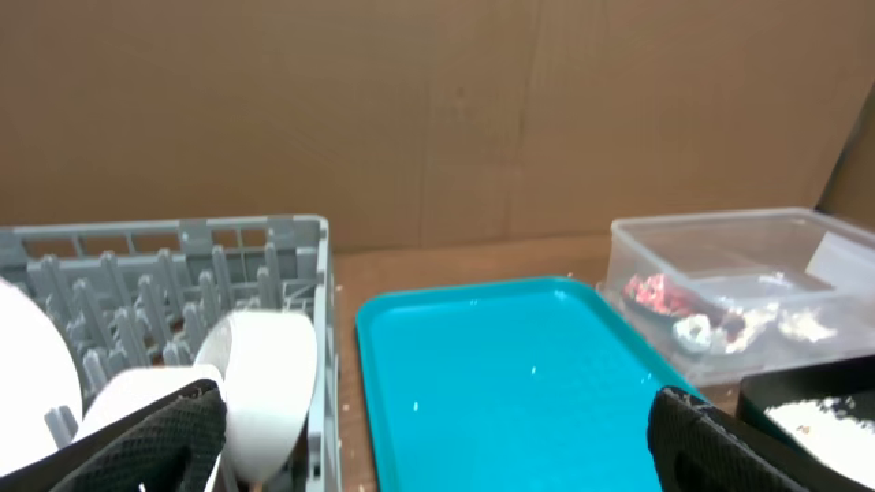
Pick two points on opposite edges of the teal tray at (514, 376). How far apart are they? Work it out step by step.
Real size ~ 31.2 cm
Opposite edges: (364, 384), (687, 384)
Apparent size = 687 - 364 = 323 px
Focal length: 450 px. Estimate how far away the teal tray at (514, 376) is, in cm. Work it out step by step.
Distance = focal length * real size / apparent size = 450 * 31.2 / 323 = 43.5 cm
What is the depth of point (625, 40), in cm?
61.9
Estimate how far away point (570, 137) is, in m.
0.670
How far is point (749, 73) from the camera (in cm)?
69.4
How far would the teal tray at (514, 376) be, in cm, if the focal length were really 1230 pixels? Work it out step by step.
Distance = focal length * real size / apparent size = 1230 * 31.2 / 323 = 118.8 cm
